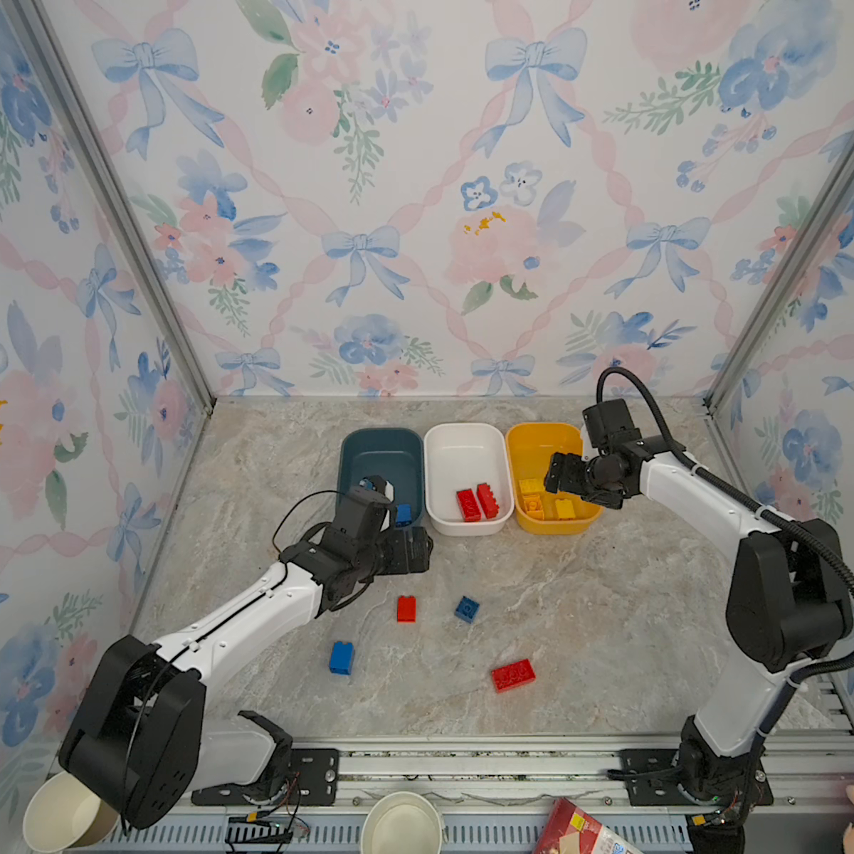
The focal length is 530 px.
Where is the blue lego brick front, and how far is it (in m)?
(341, 653), 0.853 m
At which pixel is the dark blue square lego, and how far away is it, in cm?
(467, 608), 89.9 cm
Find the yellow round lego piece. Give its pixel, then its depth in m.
(531, 502), 1.006 m
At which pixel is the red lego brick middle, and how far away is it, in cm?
(491, 507), 102.4 cm
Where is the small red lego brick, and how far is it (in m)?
(407, 605), 0.915 m
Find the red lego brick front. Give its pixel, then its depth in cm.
(508, 677), 83.2 cm
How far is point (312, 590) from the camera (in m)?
0.580
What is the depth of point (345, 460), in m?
1.047
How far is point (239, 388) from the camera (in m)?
1.252
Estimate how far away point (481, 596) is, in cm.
93.2
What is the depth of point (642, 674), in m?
0.851
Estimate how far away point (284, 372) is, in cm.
121.5
